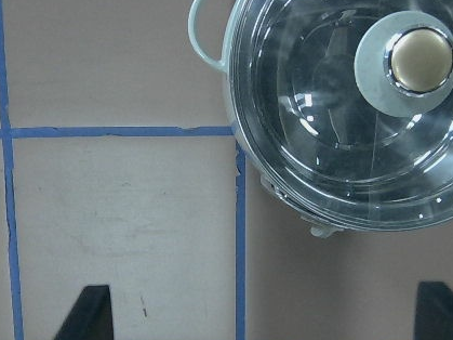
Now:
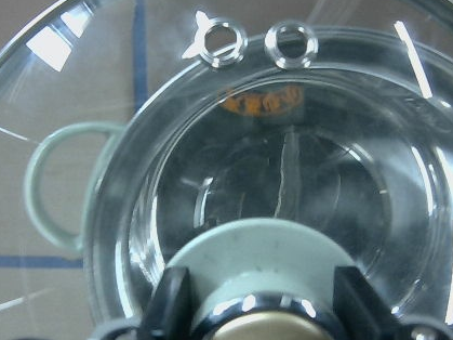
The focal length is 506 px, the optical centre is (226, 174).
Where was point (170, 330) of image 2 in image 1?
on the gripper
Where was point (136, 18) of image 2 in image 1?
out of view
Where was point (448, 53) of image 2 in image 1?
out of view
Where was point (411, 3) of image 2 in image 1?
out of view
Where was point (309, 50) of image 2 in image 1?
out of view
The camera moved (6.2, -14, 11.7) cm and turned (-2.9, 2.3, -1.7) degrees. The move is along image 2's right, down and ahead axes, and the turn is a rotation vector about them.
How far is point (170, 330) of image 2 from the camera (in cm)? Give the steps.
Same point in image 1: it moves with the camera, so can't triangulate
Estimated depth ≈ 11.9 cm
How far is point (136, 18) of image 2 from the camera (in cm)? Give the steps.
Same point in image 1: out of view, so can't triangulate
Estimated depth ≈ 36.0 cm
